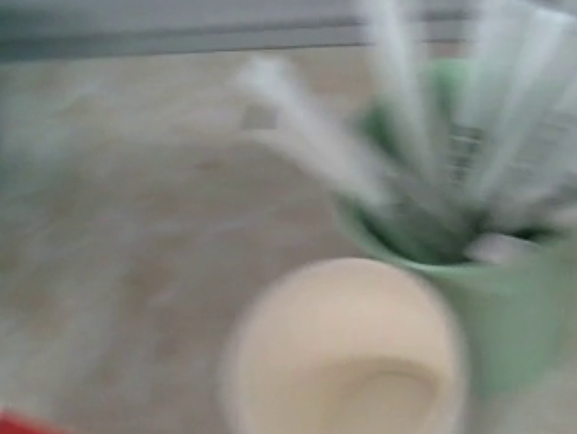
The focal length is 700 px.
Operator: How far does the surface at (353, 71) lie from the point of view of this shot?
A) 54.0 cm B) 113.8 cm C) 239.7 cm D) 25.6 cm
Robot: A
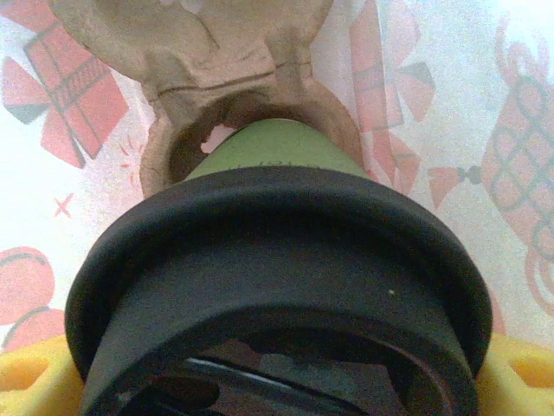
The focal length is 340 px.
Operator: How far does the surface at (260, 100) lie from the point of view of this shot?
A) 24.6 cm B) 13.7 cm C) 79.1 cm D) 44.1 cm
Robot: B
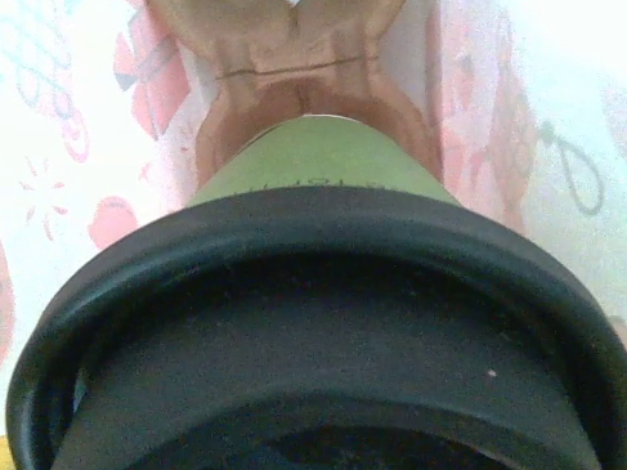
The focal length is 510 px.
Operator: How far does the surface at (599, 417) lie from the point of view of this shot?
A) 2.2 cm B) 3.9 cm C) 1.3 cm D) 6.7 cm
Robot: D
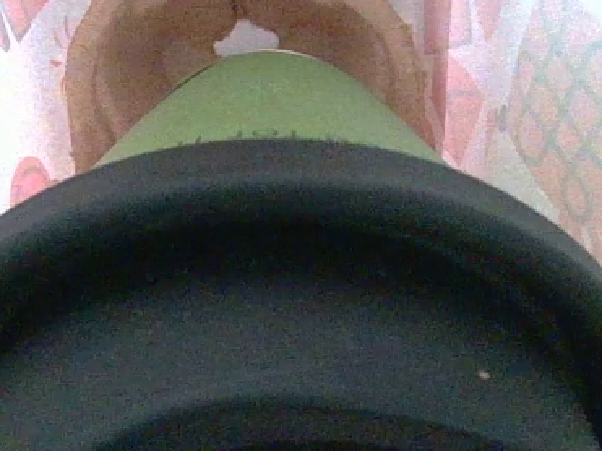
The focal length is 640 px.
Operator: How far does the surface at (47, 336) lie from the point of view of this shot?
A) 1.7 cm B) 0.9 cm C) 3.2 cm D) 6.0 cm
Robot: D
